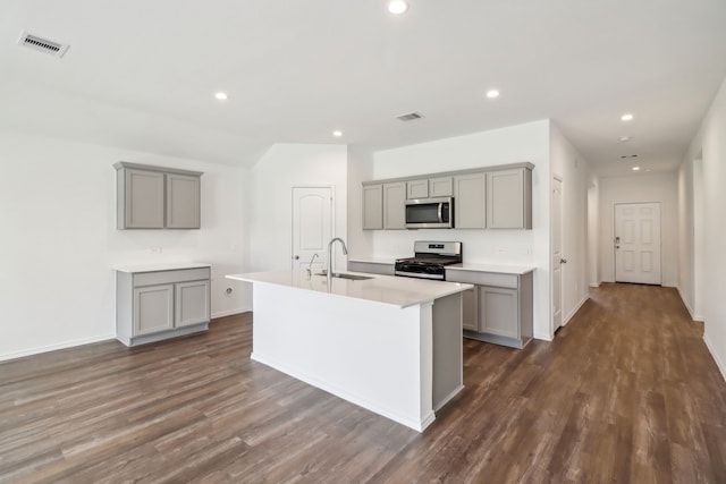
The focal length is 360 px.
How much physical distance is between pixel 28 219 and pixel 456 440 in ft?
15.7

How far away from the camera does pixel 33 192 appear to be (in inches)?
154

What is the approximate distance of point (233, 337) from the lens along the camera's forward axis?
4531 mm

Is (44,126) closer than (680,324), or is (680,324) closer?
(44,126)

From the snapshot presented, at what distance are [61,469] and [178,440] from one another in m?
0.59

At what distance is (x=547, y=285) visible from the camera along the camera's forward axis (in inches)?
172

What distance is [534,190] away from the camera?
14.7 feet

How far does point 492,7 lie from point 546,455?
8.94 feet

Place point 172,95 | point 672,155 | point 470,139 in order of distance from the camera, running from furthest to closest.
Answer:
1. point 672,155
2. point 470,139
3. point 172,95

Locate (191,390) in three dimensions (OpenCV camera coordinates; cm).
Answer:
(-145, 126, 303)

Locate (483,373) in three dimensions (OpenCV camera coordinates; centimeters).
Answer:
(113, 124, 337)

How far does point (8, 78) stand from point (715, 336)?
7.21 m

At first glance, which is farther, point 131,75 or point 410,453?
point 131,75

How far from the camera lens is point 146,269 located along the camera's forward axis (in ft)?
14.2

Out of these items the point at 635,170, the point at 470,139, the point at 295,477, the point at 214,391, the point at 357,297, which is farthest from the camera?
the point at 635,170

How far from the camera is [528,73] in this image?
3070 millimetres

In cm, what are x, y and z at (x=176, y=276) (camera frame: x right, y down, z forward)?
(-236, 43, 453)

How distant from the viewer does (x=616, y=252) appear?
353 inches

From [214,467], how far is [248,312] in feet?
12.9

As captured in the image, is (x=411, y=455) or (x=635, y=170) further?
(x=635, y=170)

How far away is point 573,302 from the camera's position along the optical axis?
5645mm

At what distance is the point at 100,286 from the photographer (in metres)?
4.41

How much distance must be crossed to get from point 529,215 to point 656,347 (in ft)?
6.65
